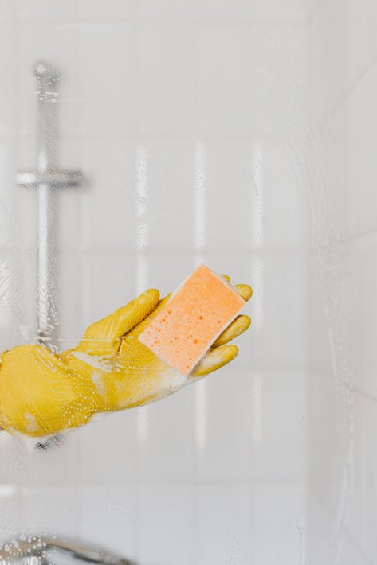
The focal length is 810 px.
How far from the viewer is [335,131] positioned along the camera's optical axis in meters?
0.89

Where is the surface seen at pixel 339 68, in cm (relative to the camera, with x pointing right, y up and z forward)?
(17, 24, 90)

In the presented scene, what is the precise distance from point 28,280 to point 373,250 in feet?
1.26

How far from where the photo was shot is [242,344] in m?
0.89

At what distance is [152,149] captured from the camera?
2.93ft

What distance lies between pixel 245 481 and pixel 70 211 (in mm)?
354

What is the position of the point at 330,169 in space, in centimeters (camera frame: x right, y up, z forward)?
(16, 13, 89)

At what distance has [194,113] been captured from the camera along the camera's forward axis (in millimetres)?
893

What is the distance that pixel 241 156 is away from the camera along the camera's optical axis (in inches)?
35.0

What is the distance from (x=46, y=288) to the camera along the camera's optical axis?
882 mm

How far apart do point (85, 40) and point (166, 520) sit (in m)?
0.53

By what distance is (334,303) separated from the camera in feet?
2.95

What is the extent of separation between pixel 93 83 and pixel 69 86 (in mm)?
26

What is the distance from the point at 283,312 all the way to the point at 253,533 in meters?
0.25

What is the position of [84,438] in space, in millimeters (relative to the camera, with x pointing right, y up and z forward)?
(-114, -171, 882)

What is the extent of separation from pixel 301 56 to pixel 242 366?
0.35 m

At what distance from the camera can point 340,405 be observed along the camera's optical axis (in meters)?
0.90

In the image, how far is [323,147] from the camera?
892mm
